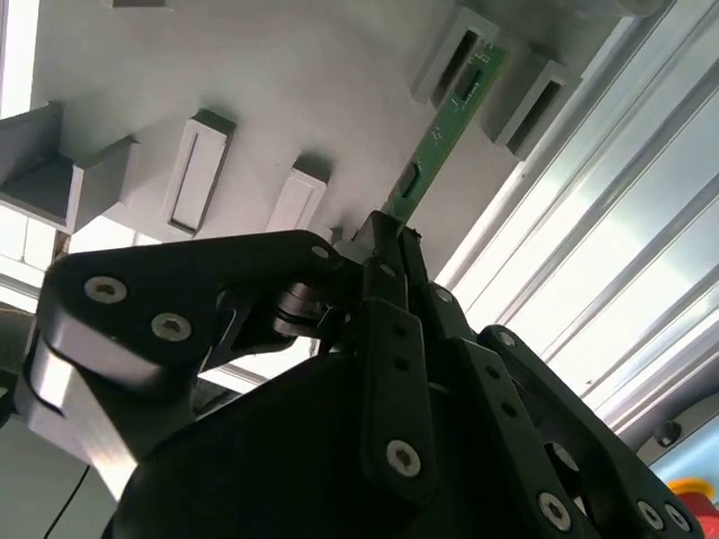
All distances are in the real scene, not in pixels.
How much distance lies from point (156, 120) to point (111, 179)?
0.109 ft

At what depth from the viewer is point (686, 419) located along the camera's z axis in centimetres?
26.6

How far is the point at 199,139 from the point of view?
192mm

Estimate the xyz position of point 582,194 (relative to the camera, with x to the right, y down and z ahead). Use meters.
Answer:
(0.109, -0.035, 0.214)

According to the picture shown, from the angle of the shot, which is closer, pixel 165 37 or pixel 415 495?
pixel 415 495

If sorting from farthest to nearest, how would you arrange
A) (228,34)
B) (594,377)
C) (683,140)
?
(594,377)
(683,140)
(228,34)

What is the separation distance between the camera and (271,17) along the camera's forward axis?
6.86 inches

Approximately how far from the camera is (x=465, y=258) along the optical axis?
9.34 inches

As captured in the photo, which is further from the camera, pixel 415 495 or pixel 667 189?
pixel 667 189

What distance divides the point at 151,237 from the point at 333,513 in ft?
0.671

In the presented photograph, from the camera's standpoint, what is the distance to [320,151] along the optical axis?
20.1cm

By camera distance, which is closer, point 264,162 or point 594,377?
point 264,162

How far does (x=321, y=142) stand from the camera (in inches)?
7.83

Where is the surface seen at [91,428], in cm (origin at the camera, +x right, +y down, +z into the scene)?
(-4.2, 2.6, 7.0)

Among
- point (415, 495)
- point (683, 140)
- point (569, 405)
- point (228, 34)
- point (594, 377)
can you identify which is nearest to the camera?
point (415, 495)

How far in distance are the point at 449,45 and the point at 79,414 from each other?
155mm

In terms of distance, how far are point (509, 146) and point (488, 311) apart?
0.106m

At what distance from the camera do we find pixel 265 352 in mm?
113

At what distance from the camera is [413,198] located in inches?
6.52

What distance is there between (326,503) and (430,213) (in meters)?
0.170

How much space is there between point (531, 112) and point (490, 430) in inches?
5.38

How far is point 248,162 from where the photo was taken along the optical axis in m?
0.205

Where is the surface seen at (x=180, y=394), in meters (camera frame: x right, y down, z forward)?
(-0.030, 0.021, 0.074)
